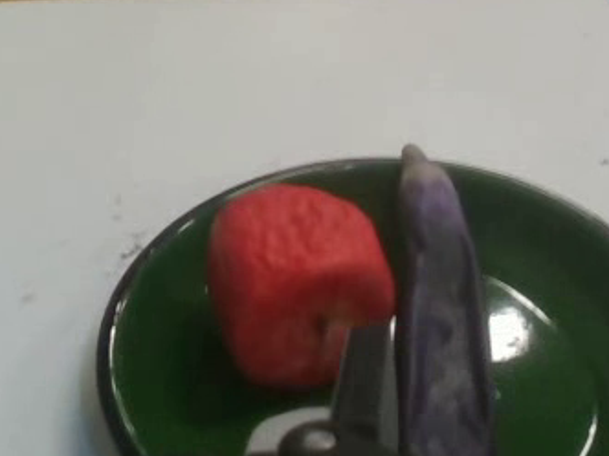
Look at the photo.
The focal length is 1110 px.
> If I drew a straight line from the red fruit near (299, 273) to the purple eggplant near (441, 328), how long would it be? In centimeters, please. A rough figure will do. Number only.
6
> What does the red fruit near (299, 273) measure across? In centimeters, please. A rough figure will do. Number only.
6
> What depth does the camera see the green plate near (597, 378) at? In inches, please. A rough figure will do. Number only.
17
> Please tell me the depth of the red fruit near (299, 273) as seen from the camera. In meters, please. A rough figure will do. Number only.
0.39
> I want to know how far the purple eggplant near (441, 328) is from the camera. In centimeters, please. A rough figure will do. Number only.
41
